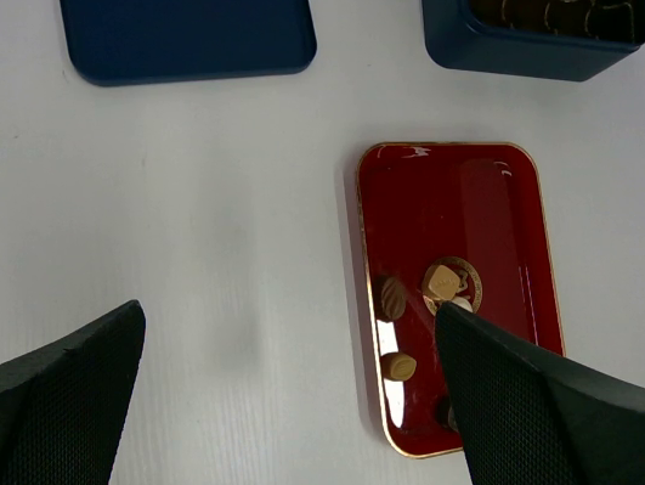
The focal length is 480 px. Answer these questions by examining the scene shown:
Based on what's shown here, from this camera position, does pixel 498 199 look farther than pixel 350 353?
Yes

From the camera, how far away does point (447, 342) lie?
14.1 cm

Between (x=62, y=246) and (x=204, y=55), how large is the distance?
0.173m

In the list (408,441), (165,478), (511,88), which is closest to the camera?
(165,478)

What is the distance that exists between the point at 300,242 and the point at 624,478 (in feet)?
0.994

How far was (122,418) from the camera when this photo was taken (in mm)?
126

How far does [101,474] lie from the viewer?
0.368 ft

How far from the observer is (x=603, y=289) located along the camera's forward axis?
0.440 metres

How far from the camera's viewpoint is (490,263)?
0.407m

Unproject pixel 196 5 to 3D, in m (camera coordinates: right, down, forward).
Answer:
(-0.097, -0.180, 0.363)

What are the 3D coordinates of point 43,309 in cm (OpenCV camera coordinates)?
(-18.4, 4.4, 30.2)

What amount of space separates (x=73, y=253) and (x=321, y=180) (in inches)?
7.35

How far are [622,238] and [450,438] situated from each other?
0.256 m

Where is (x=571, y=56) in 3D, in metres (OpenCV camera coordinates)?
(0.214, -0.159, 0.422)

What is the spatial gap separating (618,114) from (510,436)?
481 mm

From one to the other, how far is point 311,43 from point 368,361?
25.5 cm

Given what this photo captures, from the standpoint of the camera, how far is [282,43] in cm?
37.9

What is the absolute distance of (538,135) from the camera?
1.461 feet

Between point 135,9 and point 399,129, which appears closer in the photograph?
point 135,9

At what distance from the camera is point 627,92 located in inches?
19.10

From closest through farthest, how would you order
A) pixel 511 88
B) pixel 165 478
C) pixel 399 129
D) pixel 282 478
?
pixel 165 478, pixel 282 478, pixel 399 129, pixel 511 88

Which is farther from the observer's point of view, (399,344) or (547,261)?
(547,261)

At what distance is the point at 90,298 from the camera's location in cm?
31.2
